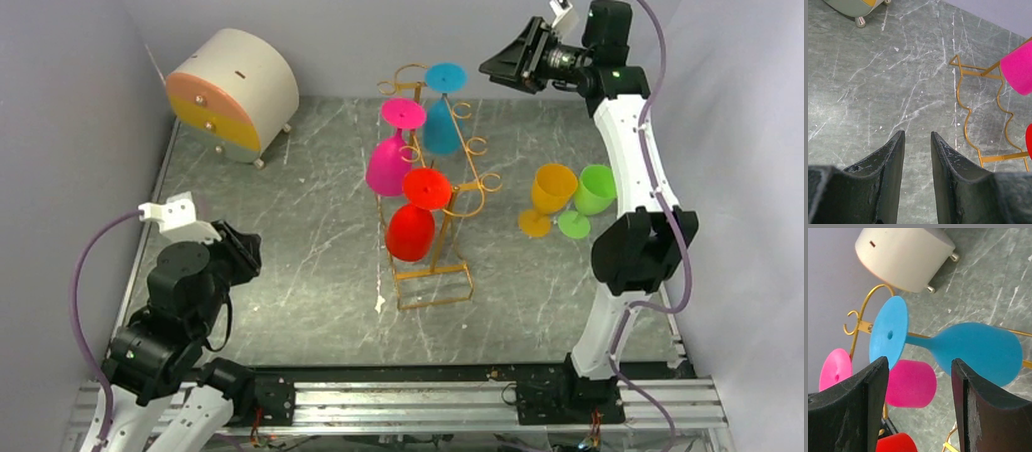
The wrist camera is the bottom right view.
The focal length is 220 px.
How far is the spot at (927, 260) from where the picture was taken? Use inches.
about 22.5 in
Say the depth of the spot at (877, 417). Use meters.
about 0.115 m
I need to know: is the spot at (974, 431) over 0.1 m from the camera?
no
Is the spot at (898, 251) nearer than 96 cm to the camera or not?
yes
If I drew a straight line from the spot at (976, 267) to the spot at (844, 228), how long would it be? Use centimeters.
about 46.9 cm
